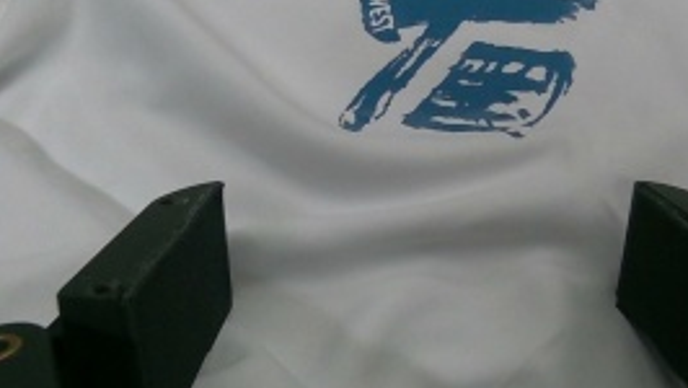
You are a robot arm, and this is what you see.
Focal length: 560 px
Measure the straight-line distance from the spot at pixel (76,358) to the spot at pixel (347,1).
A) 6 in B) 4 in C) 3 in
B) 4 in
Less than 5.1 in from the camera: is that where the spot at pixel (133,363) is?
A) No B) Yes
B) Yes
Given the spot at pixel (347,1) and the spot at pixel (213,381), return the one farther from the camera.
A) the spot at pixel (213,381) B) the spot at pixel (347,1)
B) the spot at pixel (347,1)
